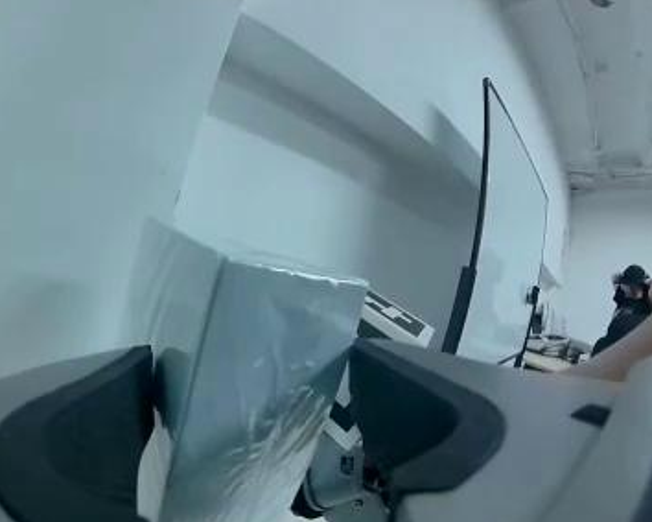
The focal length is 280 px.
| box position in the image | 256,395 |
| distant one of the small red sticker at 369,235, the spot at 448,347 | not visible |
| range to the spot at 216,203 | 55.2 centimetres |
